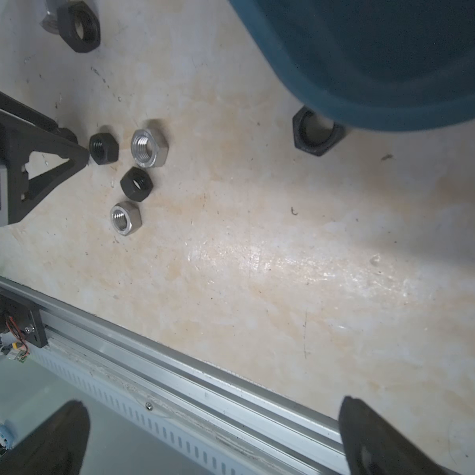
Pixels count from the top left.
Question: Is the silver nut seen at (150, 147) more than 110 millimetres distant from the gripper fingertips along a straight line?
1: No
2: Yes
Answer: 2

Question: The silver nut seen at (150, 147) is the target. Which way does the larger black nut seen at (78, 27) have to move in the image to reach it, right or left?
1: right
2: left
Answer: 1

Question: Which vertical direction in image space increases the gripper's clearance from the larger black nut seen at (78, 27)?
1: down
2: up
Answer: 1

